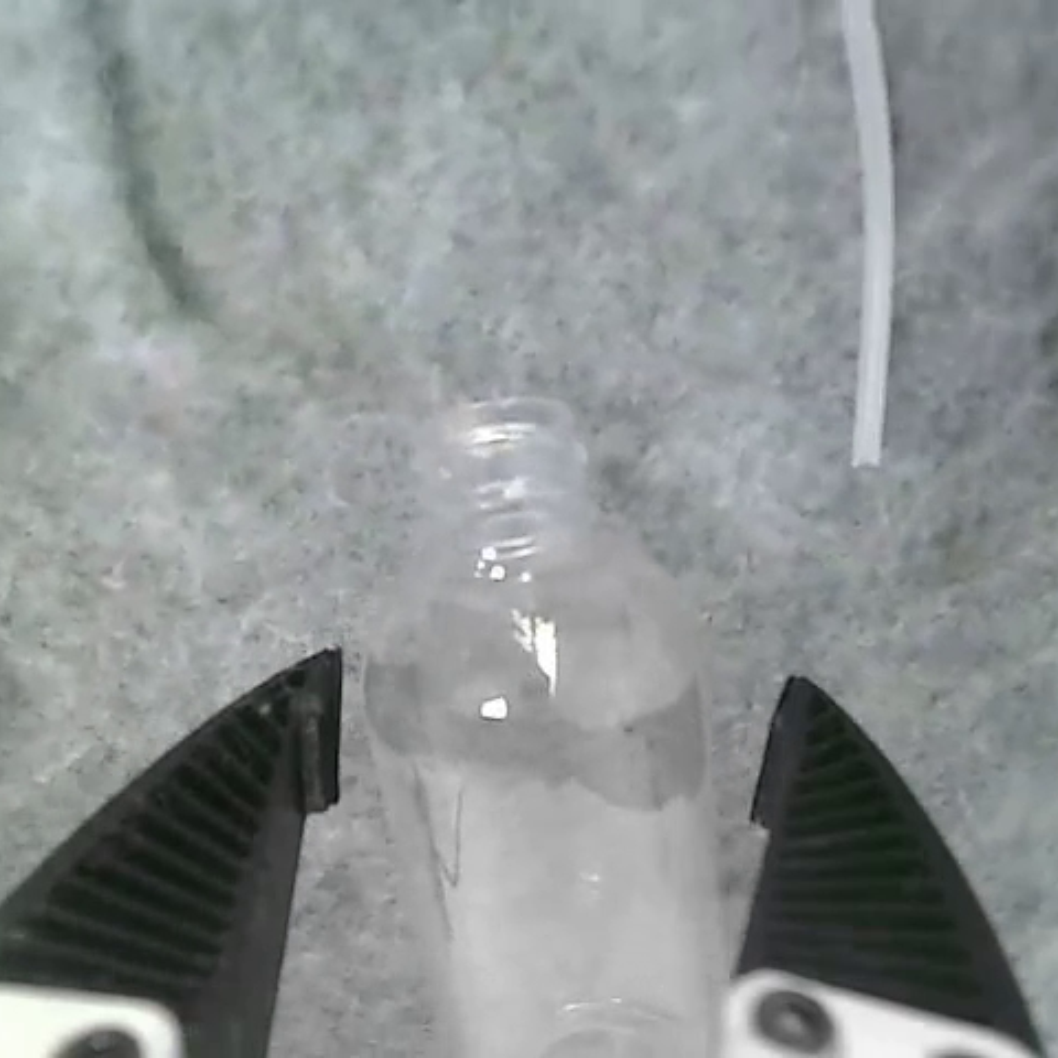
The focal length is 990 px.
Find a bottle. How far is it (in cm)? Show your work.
Pixel: (534, 695)
Edges: (373, 747), (703, 720)
Apparent size = sqrt((703 - 373)^2 + (747 - 720)^2) = 331 px
True size ≈ 4.9 cm
Depth = focal length * true size / apparent size = 990 * 4.9 / 331 = 14.7 cm
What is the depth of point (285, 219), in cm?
12.2
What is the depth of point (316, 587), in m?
0.141
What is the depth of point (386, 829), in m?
0.155
